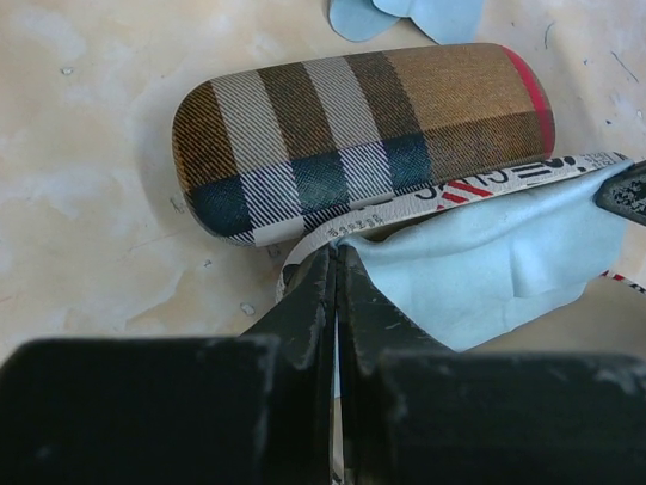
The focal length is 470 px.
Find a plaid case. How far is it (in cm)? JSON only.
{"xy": [285, 147], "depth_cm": 15.1}
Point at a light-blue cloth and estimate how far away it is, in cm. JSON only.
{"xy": [474, 272], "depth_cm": 17.9}
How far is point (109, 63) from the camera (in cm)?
17.3
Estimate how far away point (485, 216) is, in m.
0.167
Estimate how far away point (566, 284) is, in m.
0.197
